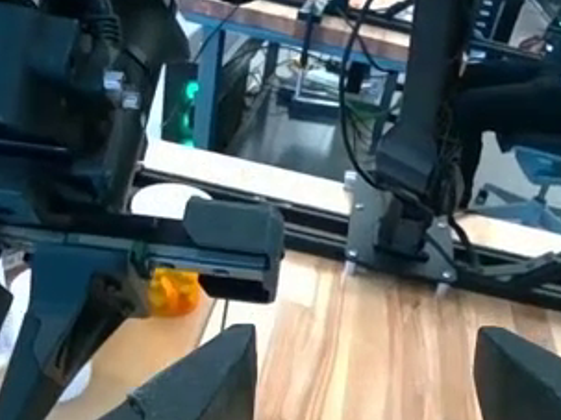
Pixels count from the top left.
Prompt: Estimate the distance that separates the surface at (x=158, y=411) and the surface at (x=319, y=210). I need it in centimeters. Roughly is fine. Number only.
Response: 67

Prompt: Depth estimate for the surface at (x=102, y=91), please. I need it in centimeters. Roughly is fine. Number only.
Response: 21

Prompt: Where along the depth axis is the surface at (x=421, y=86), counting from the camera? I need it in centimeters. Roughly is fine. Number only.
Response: 54

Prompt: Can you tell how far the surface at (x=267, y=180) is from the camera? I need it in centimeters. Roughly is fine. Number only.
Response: 82

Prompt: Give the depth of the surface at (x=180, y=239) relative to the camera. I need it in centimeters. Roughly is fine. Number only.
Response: 22

